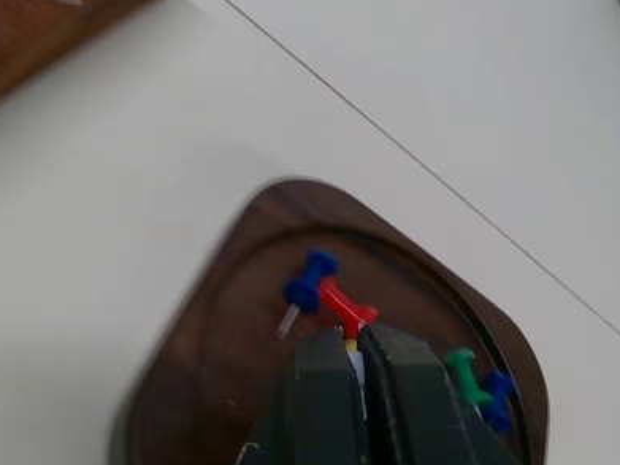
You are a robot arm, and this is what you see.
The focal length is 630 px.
Checking: how far is the dark brown tray at <197, 426> from the surface at <176, 29>?
0.11 meters
Checking: how far is the surface at <119, 61> from the surface at <32, 399>?
0.09 meters
Checking: how far is the surface at <145, 356> from the surface at <0, 83>?
0.06 meters
Checking: how far is the surface at <107, 96> from the surface at <51, 464>?
0.09 meters
Which has more distance from the camera: the surface at <119, 61> or the surface at <145, 356>?
The surface at <119, 61>
